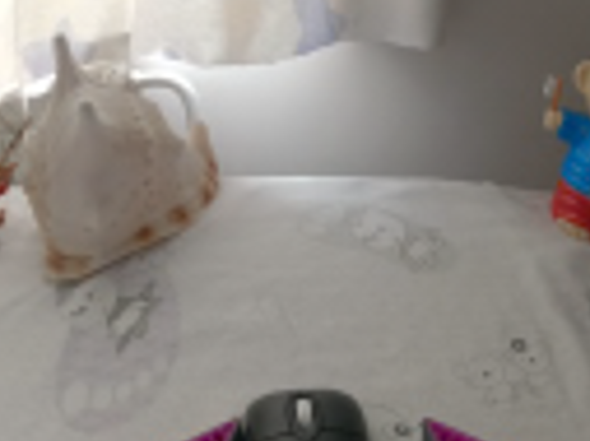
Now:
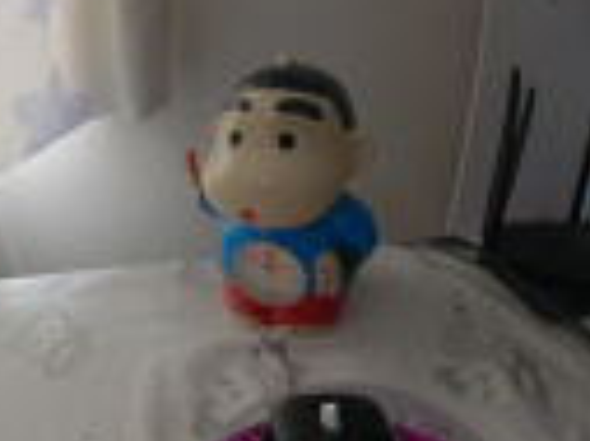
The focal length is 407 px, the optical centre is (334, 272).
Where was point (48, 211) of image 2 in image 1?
[260, 131]
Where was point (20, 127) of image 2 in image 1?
[297, 21]
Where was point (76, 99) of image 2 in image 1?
[334, 16]
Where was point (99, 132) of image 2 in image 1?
[348, 55]
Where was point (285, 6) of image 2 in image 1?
out of view
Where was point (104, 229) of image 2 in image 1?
[324, 159]
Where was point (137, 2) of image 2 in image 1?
out of view
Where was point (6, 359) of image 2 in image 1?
[334, 252]
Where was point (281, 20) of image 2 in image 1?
out of view
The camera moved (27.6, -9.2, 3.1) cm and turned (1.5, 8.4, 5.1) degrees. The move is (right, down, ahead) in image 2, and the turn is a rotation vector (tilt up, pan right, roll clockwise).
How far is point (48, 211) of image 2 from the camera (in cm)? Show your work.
Match in image 1: (260, 131)
Lens distortion: too large to triangulate
Estimated depth: about 58.8 cm
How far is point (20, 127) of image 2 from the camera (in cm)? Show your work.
Match in image 1: (297, 21)
Lens distortion: too large to triangulate
Estimated depth: about 38.4 cm
